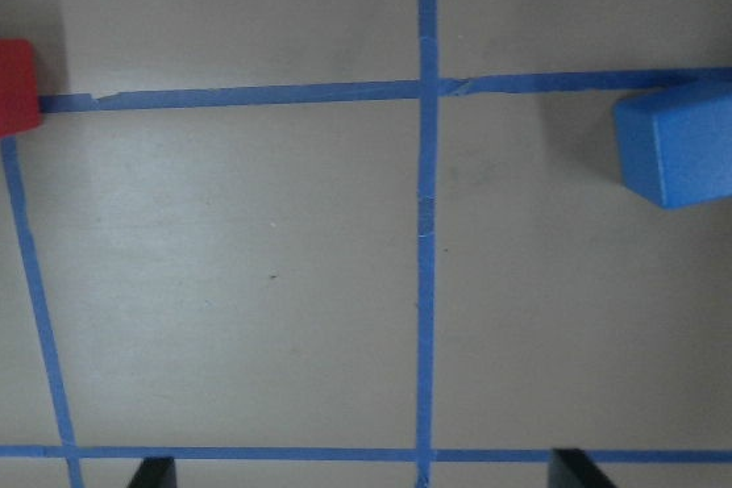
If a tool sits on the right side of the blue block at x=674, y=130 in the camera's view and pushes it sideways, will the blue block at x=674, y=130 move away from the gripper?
no

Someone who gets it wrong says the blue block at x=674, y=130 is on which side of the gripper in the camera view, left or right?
left

